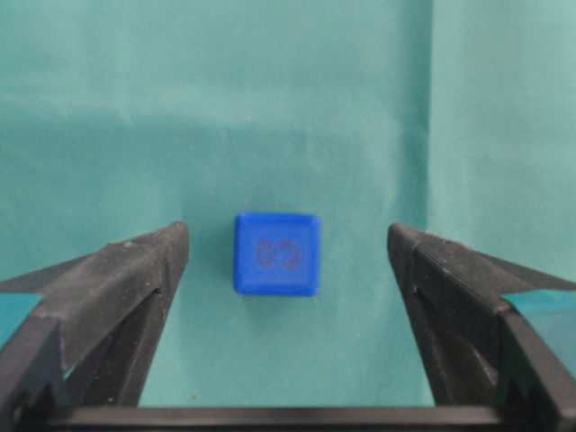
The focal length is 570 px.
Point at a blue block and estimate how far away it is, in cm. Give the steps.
Pixel: (276, 255)
Opposite edges: (234, 253), (319, 255)
Apparent size = √((319 − 234)² + (255 − 253)²) = 85 px
Actual size ≈ 3.9 cm
Distance from the camera = focal length × actual size / apparent size = 570 × 3.9 / 85 = 26.2 cm
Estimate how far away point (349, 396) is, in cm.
29.6
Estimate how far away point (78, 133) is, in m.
0.299
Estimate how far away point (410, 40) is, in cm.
30.9
